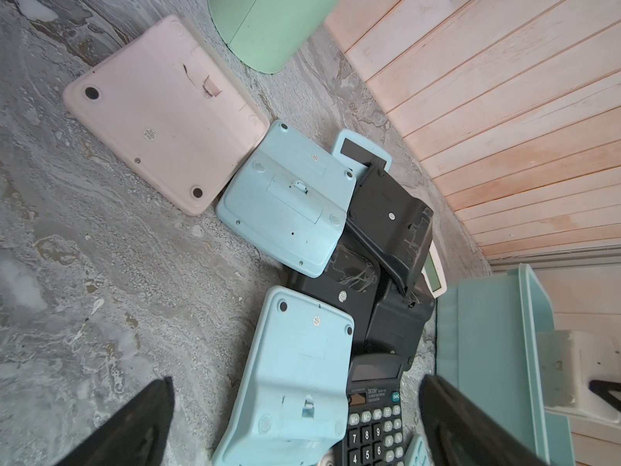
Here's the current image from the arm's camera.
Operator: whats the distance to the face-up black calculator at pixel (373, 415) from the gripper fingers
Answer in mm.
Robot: 258
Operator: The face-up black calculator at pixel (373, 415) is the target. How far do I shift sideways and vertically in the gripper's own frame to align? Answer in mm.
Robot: right 87, down 212
